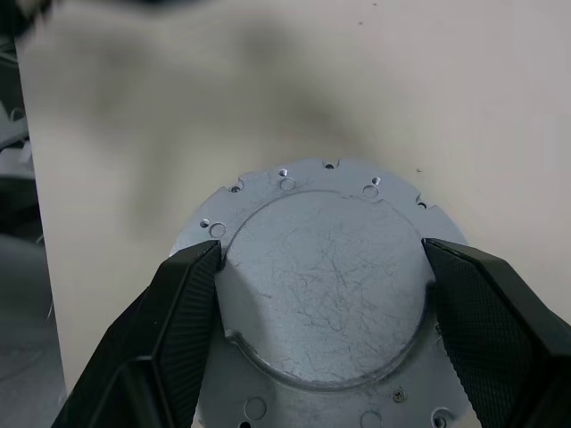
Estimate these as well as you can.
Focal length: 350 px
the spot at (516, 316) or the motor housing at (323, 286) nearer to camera the spot at (516, 316)
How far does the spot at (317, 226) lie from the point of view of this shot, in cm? approximately 9.8 cm
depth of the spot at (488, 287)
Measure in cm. approximately 6.8 cm
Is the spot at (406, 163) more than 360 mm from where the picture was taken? nope
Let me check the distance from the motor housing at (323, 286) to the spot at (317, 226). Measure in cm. approximately 1.7 cm
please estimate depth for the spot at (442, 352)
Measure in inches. approximately 3.4 in
